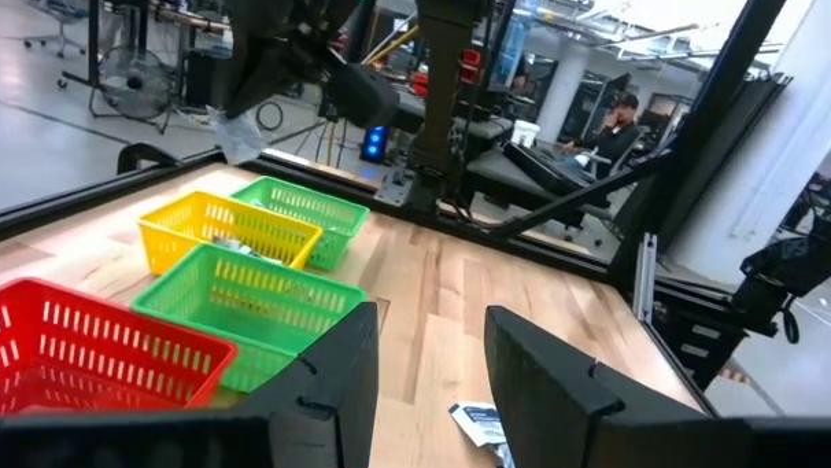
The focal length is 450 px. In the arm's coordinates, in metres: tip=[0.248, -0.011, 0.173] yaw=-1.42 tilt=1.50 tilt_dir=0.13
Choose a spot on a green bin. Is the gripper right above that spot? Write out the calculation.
Green bin: pixel (237, 297)
Going straight down, the gripper lands: below the image
Gap right in the image ≈ -0.113 m
Gap up in the image ≈ 0.266 m
Image right, in the arm's axes = (cos(yaw), sin(yaw)) = (cos(-1.42), sin(-1.42)) = (0.150, -0.989)
Image up, in the arm's axes = (-sin(yaw), cos(yaw)) = (0.989, 0.150)
Move = gap right × image right + gap up × image up = -0.113 × (0.150, -0.989) + 0.266 × (0.989, 0.150) = (0.246, 0.152) m
Goal = tip + move = (0.248, -0.011) + (0.246, 0.152) = (0.494, 0.141) m
Distance to move = √(0.246² + 0.152²) = 0.289 m
Lined up (within 0.02 m)? 0.289 ≥ 0.02, so no
